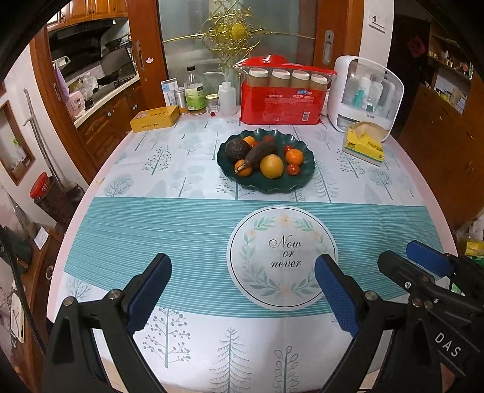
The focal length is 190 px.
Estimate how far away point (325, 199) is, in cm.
38.4
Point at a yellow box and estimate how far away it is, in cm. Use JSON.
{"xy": [158, 118], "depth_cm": 57.1}
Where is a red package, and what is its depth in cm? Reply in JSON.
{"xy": [264, 105], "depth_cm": 51.2}
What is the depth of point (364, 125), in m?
0.424
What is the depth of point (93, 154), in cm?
107.1
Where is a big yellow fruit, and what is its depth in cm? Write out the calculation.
Pixel: (271, 164)
Endpoints: (267, 156), (277, 177)
Size in the image = √((277 - 267)² + (177 - 156)²) = 23 px
Real size ≈ 5.2 cm
Depth = focal length · real size / size in the image = 190 · 5.2 / 23 = 43.0 cm
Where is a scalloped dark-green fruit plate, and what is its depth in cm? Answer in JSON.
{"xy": [286, 183], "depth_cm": 40.3}
